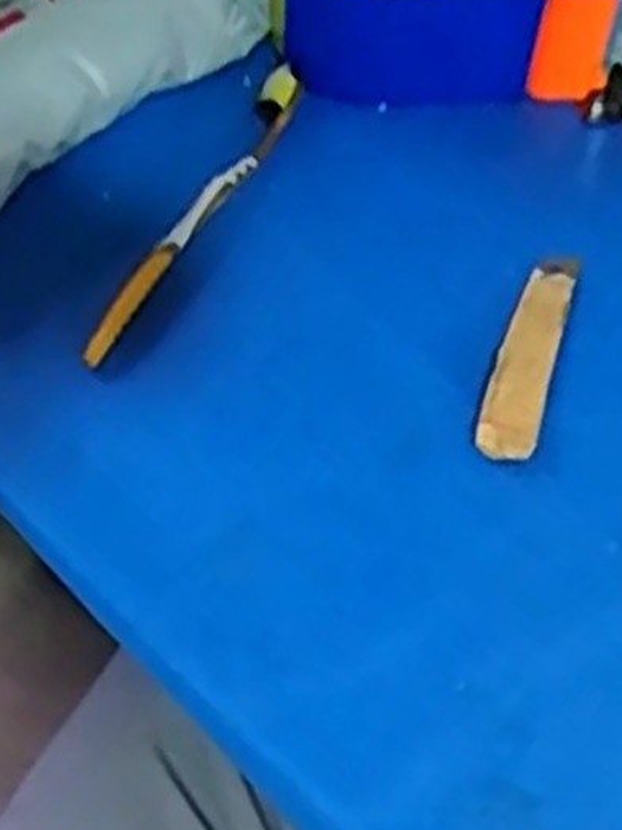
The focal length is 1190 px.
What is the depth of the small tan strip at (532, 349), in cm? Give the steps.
Opposite edges: (550, 260), (500, 462)
Physical size across the line of sight ≈ 8.3 cm
Apparent size = √((550 − 500)² + (462 − 260)²) = 208 px
Depth = focal length × physical size ÷ apparent size = 1190 × 8.3 ÷ 208 = 47.5 cm
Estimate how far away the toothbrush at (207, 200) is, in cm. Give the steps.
Opposite edges: (296, 77), (88, 369)
Physical size across the line of sight ≈ 15.4 cm
Apparent size = √((296 − 88)² + (369 − 77)²) = 359 px
Depth = focal length × physical size ÷ apparent size = 1190 × 15.4 ÷ 359 = 51.0 cm
